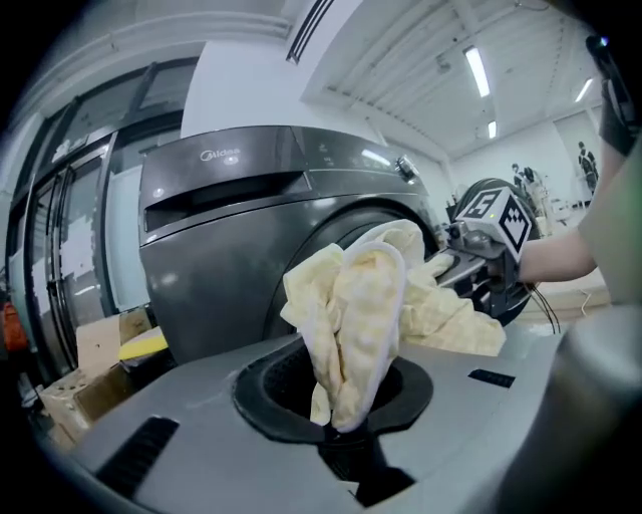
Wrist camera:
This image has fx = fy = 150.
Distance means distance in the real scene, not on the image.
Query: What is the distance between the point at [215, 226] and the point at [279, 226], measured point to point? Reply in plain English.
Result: In the real scene, the point at [215, 226] and the point at [279, 226] are separated by 0.063 m, point to point.
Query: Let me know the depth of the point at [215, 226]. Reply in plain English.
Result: The range from the camera to the point at [215, 226] is 0.124 m.
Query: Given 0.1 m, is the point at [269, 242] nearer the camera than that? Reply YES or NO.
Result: NO
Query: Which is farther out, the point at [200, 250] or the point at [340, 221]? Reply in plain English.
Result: Of the point at [200, 250] and the point at [340, 221], the one sitting further away is the point at [340, 221].
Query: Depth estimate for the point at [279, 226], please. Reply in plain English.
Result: The z-distance from the camera to the point at [279, 226] is 0.150 m.
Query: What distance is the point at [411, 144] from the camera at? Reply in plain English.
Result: The camera depth at the point at [411, 144] is 2.740 m.
